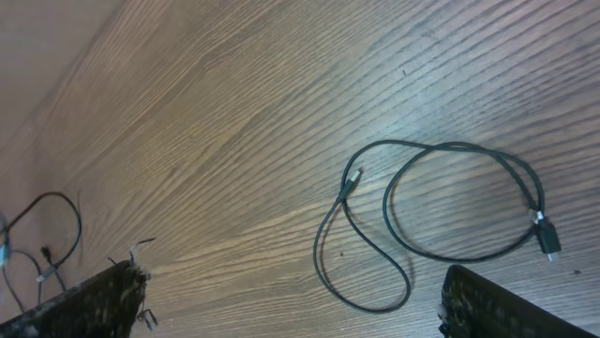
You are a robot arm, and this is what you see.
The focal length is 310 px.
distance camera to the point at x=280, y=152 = 346 millimeters
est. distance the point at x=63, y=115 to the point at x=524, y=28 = 680 millimeters
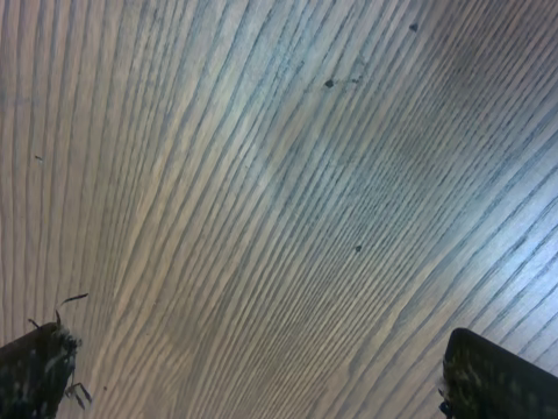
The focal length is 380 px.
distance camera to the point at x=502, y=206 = 186 millimeters
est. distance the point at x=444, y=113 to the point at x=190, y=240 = 159 millimeters
